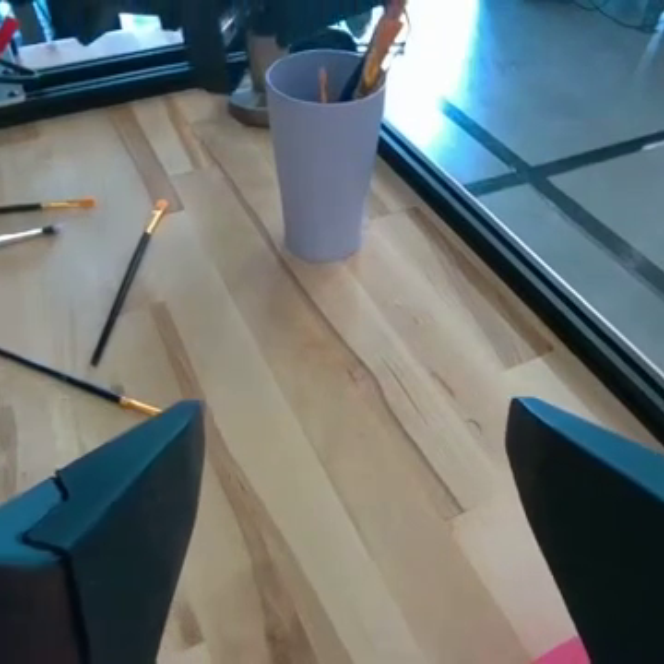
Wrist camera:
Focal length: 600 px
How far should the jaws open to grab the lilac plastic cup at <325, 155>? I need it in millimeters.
67
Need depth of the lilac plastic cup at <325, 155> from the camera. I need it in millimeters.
378
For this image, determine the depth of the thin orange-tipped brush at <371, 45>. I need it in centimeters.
34.4
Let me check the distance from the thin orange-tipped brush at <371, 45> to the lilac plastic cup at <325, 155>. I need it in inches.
2.7
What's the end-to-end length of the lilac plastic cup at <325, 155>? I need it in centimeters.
14.3
